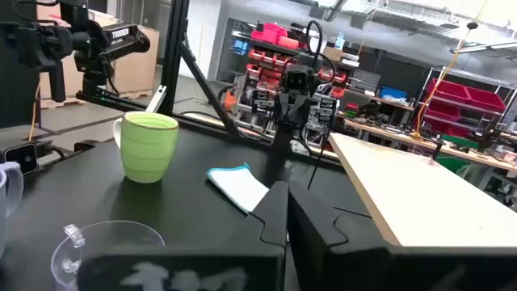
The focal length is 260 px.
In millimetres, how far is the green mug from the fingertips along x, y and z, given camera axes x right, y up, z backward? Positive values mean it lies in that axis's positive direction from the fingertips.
(-194, 41, -298)
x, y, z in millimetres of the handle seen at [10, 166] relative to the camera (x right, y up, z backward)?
(-252, -23, -258)
